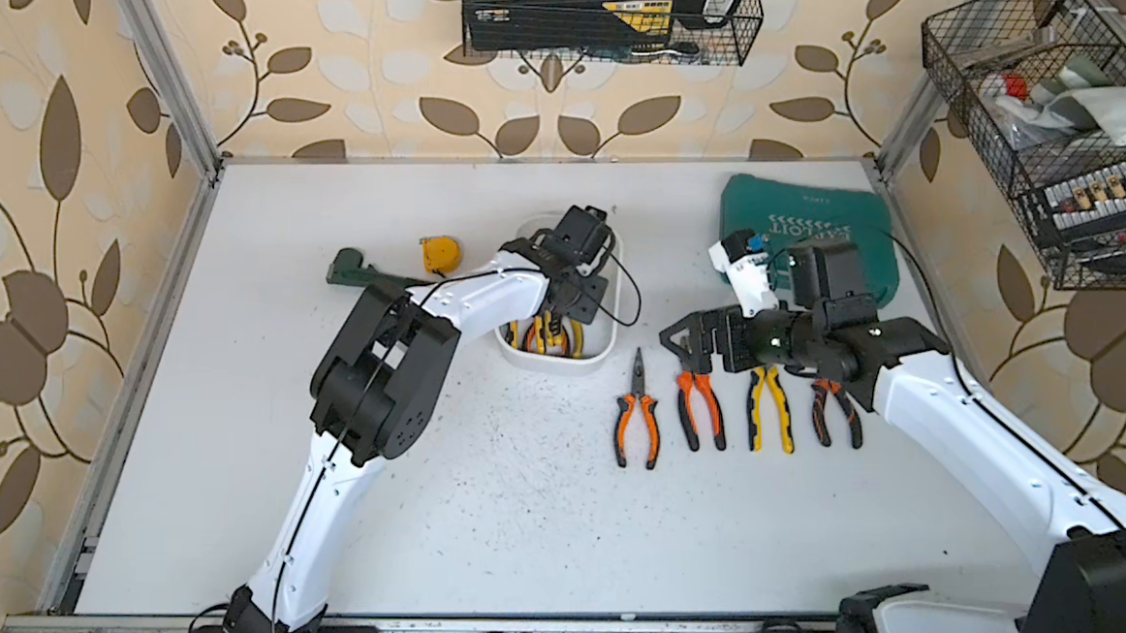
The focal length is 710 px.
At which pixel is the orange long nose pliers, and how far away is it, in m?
(627, 401), 0.935 m
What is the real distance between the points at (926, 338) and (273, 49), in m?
0.94
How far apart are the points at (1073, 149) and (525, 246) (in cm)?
55.9
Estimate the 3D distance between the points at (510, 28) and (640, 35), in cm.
15.9
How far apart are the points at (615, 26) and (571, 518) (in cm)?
59.4
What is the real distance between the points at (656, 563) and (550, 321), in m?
0.33
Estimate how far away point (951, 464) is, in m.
0.53
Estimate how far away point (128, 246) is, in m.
1.03
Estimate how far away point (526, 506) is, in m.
0.87
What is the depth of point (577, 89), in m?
1.15
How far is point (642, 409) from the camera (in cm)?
93.0
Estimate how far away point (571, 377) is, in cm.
97.6
